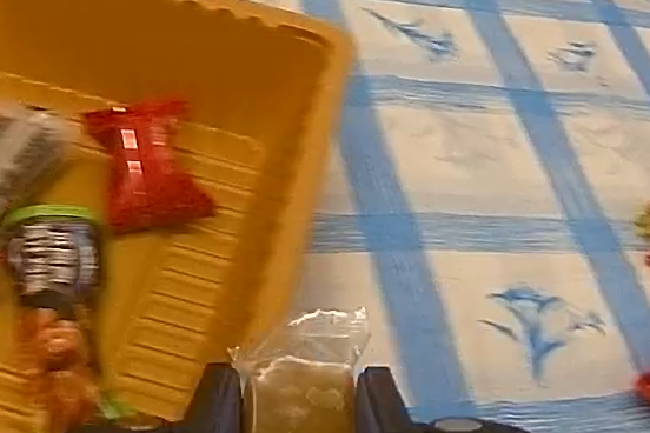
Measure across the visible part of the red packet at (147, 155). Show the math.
True span ≈ 6.2 cm
Edge pixels: (135, 103), (166, 229)
Span in the image = √((166 − 135)² + (229 − 103)²) = 130 px
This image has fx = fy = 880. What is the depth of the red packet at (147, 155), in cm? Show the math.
Distance from the camera = focal length × true span ÷ span in the image = 880 × 6.2 ÷ 130 = 42.0 cm
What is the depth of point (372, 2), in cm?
57.9
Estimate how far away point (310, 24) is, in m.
0.430
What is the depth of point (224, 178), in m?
0.429
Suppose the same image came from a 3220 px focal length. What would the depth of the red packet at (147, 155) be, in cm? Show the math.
Distance from the camera = focal length × true span ÷ span in the image = 3220 × 6.2 ÷ 130 = 153.6 cm
